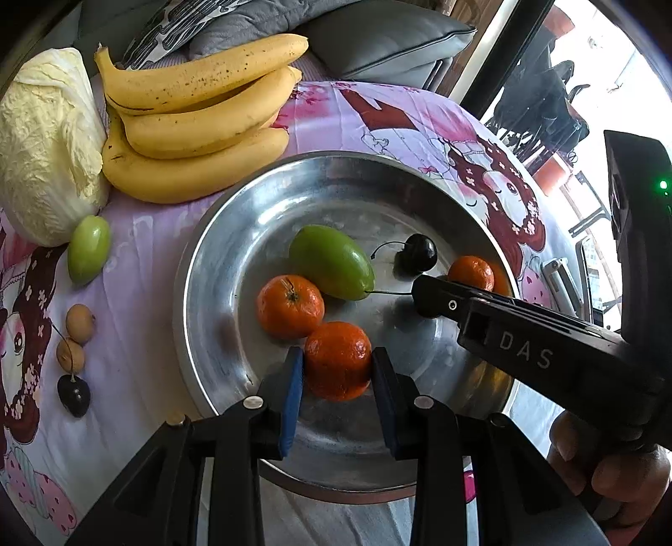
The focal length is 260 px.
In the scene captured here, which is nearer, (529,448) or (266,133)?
(529,448)

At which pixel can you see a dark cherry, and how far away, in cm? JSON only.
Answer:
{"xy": [418, 254], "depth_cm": 17.7}

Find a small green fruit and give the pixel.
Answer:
[88,248]

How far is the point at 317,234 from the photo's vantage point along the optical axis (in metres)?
0.148

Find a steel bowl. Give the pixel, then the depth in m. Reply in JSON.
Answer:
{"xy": [219, 269], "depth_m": 0.144}

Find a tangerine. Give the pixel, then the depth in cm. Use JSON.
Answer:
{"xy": [338, 360], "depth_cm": 11.4}

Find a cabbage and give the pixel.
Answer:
(46,143)

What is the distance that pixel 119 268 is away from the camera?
141 mm

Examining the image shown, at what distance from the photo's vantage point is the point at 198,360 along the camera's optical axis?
0.112 metres

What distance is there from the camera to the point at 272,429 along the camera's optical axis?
0.071 meters

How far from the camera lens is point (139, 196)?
14.8 cm

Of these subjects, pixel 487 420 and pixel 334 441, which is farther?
pixel 334 441

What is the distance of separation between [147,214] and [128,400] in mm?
140

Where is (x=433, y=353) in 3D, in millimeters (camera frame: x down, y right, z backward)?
(46, 70, -169)

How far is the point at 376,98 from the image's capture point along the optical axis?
0.296 meters

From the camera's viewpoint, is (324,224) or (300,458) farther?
(324,224)

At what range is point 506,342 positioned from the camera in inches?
2.50

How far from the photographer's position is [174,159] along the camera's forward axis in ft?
0.494

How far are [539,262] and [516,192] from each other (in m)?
0.107

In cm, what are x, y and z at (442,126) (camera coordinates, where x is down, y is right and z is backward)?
(-23.8, 15.8, -29.9)

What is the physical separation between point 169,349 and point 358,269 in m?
0.128

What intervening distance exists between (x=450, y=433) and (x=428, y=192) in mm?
187
